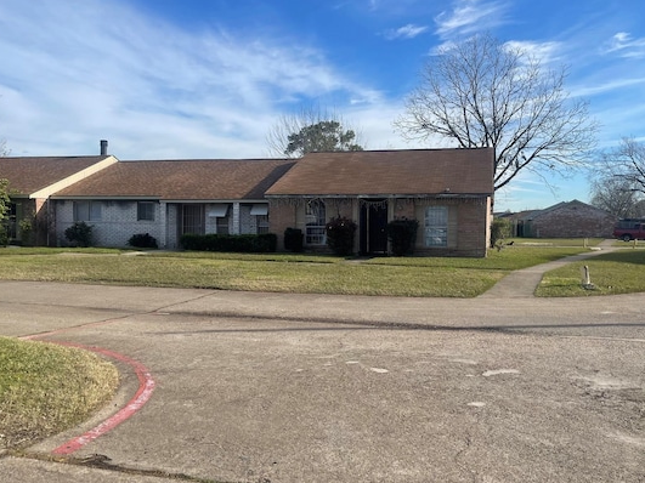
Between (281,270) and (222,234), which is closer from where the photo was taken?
(281,270)

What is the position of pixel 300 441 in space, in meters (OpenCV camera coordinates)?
(-0.16, 1.46, 4.03)

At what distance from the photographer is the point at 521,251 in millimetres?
26208

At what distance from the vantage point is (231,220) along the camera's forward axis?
2605 centimetres

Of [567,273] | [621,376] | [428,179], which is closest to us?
[621,376]

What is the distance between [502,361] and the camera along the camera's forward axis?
20.5ft

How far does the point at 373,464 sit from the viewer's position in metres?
3.62

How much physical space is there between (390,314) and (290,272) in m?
6.28

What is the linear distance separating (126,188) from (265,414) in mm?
25053

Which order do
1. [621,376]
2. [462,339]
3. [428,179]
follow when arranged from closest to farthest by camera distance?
1. [621,376]
2. [462,339]
3. [428,179]

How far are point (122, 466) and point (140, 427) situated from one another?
71cm

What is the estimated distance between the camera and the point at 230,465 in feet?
11.9

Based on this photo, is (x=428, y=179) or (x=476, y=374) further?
(x=428, y=179)

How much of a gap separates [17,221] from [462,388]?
27.4m

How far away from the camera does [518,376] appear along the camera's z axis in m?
5.59

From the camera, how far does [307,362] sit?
6331 mm

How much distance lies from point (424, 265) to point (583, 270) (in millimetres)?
5020

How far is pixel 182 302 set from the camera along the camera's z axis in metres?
11.2

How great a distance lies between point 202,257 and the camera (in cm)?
2004

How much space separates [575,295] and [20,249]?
850 inches

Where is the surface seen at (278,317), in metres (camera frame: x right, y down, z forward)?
(-0.75, 1.31, 9.60)

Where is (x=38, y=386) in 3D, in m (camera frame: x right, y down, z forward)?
(-2.52, 1.29, 4.98)

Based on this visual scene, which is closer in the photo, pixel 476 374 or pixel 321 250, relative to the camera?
pixel 476 374
